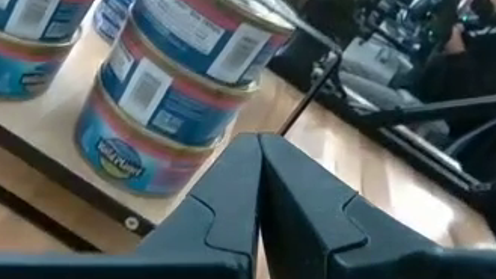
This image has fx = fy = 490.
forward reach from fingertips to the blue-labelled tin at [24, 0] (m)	0.141
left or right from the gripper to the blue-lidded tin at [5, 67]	left
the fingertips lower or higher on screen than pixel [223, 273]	higher
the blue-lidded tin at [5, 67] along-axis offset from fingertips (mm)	141
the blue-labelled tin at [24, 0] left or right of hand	left
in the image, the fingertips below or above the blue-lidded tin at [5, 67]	below
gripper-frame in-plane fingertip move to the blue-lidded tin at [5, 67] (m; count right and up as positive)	(-0.120, -0.028)
